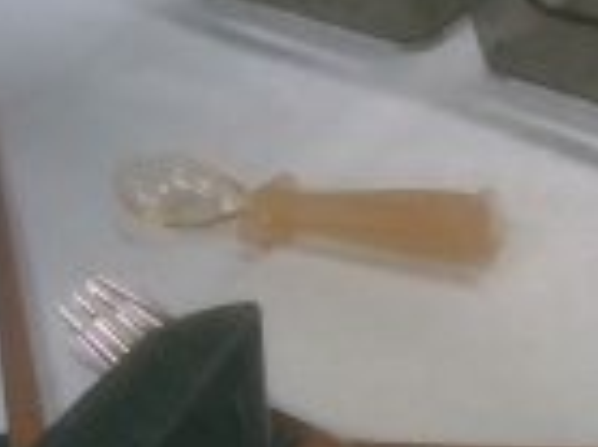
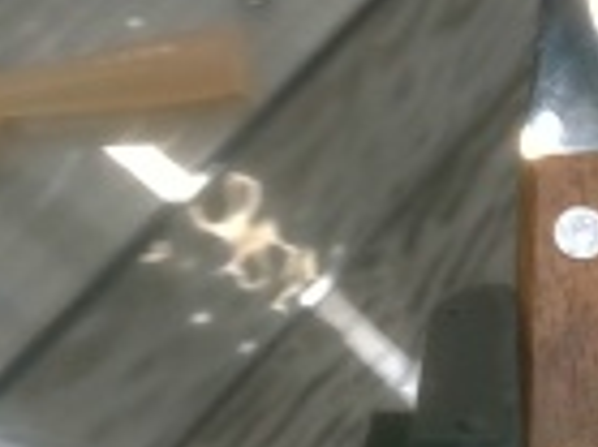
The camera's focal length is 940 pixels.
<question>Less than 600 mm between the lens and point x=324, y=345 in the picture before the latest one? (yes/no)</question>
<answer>yes</answer>
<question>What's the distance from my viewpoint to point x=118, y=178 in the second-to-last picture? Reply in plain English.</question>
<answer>It's about 347 mm away.</answer>
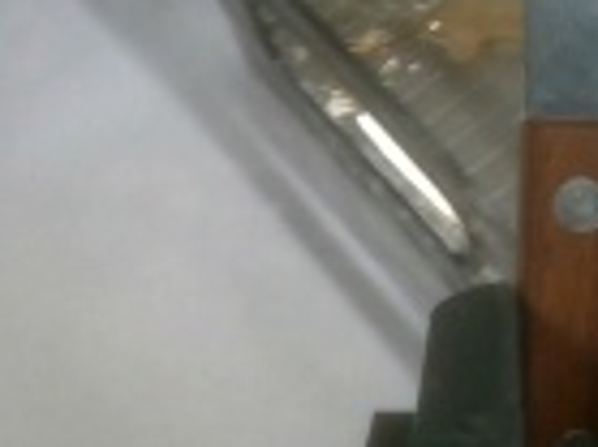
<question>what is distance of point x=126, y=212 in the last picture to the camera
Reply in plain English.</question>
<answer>About 276 mm from the camera.</answer>
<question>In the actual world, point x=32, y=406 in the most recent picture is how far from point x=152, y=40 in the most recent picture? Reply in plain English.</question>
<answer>Approximately 115 mm.</answer>
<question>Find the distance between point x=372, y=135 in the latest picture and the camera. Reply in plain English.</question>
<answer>The camera is 226 mm from point x=372, y=135 in the latest picture.</answer>
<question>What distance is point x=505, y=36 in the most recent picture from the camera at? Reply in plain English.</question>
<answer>264 mm from the camera.</answer>
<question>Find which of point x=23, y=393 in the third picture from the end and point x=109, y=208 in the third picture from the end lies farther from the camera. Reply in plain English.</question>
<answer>That would be point x=109, y=208 in the third picture from the end.</answer>
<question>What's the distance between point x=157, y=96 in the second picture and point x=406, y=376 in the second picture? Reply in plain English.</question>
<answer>That's roughly 105 mm.</answer>
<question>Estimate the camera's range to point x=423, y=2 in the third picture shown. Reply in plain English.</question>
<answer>The camera is 281 mm from point x=423, y=2 in the third picture shown.</answer>
